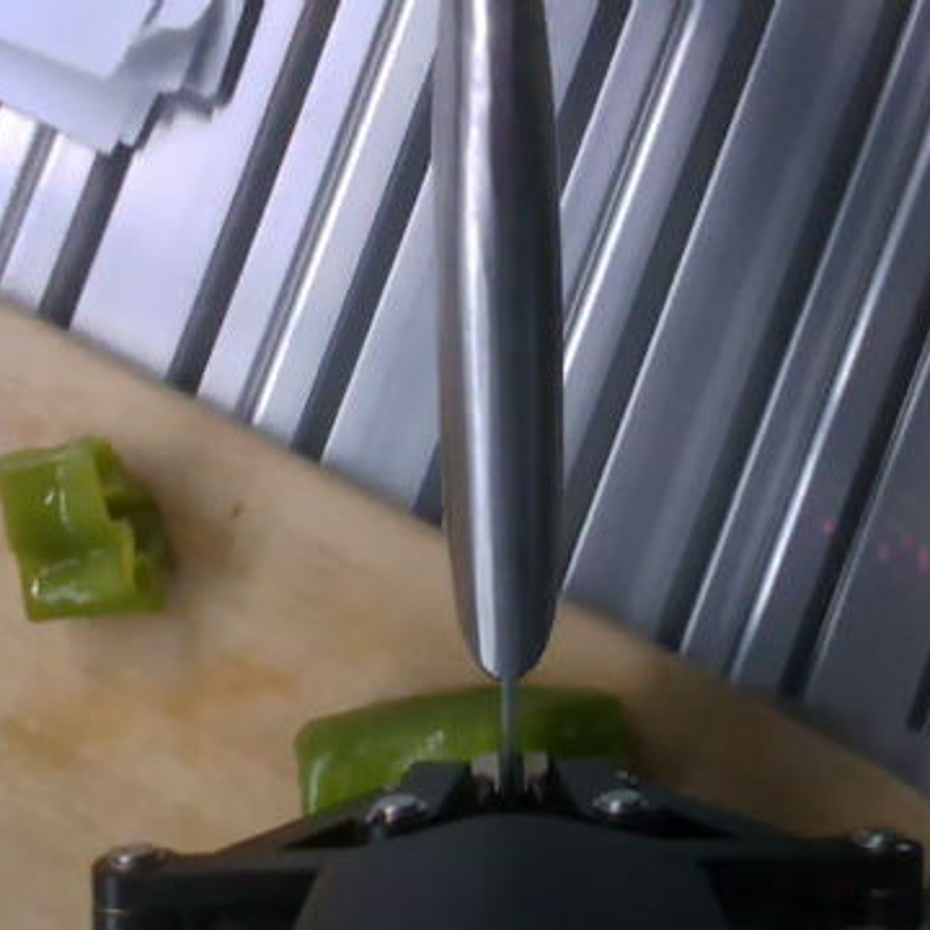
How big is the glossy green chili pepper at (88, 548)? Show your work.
Actual size: about 4.3 cm
Edges: (68, 446), (102, 613)
Apparent size = sqrt((102 - 68)^2 + (613 - 446)^2) = 170 px
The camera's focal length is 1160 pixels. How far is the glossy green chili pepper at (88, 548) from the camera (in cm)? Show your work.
Distance from the camera = focal length * actual size / apparent size = 1160 * 4.3 / 170 = 29.3 cm
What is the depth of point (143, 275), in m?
0.34
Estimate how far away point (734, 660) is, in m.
0.34
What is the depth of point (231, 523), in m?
0.32
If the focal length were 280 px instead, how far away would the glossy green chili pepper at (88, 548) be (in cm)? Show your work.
Distance from the camera = focal length * actual size / apparent size = 280 * 4.3 / 170 = 7.1 cm
